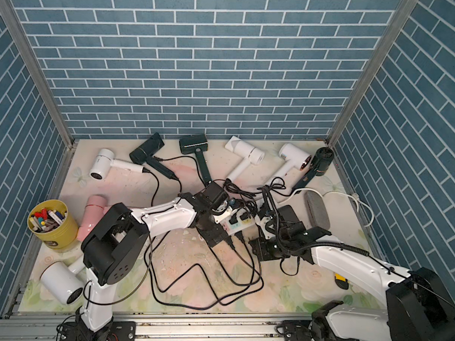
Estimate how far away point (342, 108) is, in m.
1.145
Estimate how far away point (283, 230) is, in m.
0.699
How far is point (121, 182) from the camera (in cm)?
109.4
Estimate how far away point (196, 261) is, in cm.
89.3
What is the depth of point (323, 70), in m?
1.009
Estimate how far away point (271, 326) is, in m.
0.787
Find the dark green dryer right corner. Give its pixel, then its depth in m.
(319, 164), 1.068 m
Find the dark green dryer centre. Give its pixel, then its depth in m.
(197, 144), 1.141 m
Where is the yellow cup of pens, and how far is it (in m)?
(51, 221), 0.876 m
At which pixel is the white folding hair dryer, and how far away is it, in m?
(251, 154), 1.113 m
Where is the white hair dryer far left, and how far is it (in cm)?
(105, 159), 109.3 cm
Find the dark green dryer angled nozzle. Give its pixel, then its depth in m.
(143, 153), 1.115 m
